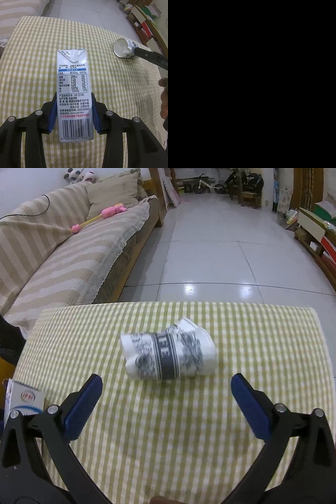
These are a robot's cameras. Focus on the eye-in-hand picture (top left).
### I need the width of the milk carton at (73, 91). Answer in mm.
Somewhere near 39 mm.

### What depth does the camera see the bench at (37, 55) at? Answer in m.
0.169 m.

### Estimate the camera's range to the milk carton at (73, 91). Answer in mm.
It's 103 mm away.

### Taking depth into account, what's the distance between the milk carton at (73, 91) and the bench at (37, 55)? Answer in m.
They're about 0.111 m apart.

